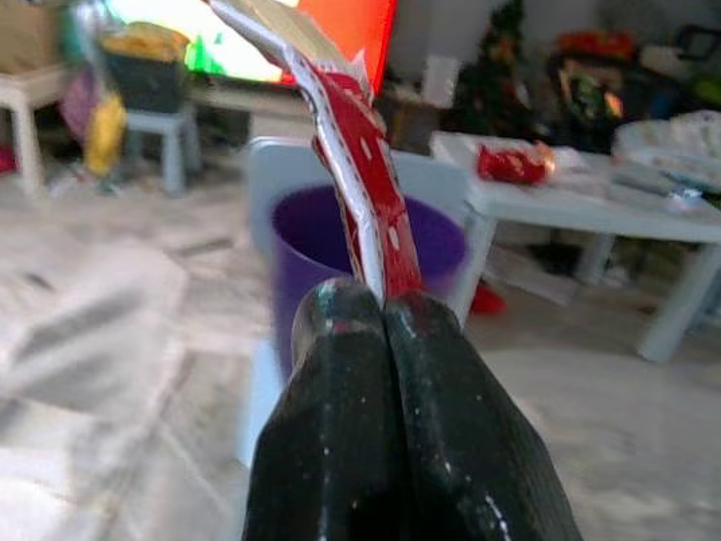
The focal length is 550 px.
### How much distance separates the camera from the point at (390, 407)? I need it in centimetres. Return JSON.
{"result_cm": 6.6}

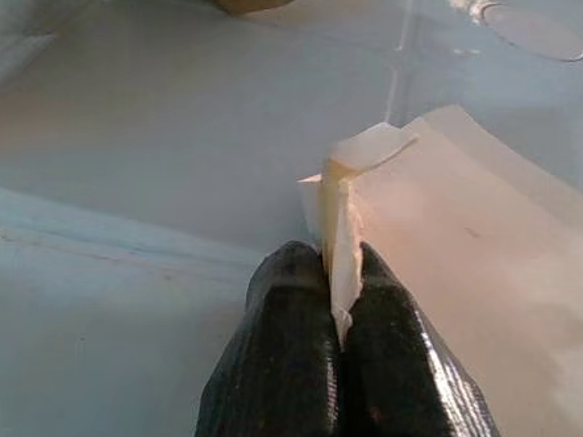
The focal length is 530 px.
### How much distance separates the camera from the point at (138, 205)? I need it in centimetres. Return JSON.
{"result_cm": 11.2}

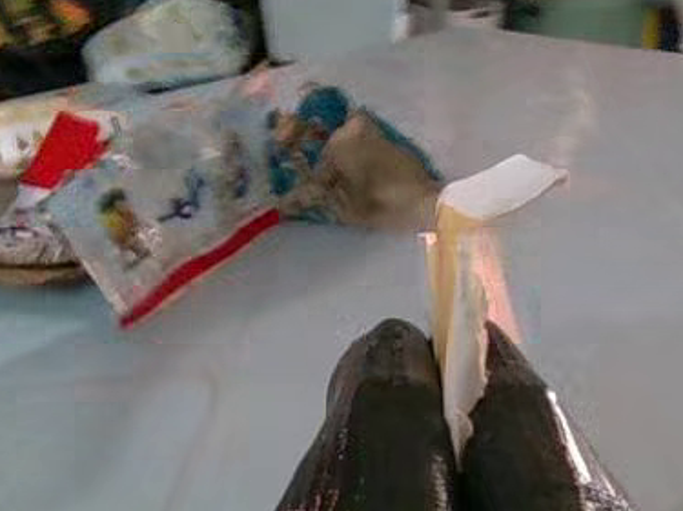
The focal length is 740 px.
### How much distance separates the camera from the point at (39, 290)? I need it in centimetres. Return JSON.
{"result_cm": 34.4}

